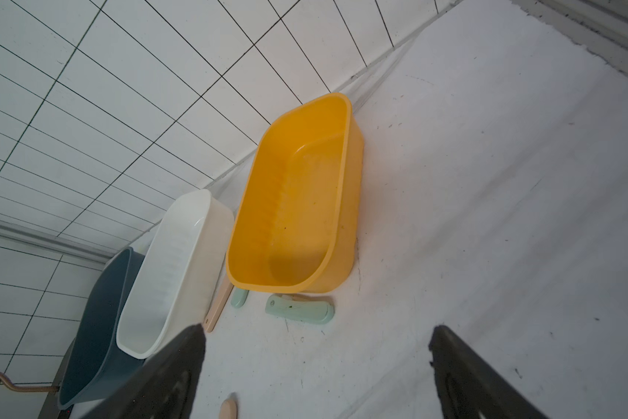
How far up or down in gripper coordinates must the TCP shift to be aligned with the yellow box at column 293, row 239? 11.5 cm down.
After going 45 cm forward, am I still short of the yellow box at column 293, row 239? No.
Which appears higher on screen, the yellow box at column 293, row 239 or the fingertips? The yellow box at column 293, row 239.
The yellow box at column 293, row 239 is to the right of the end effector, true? No.
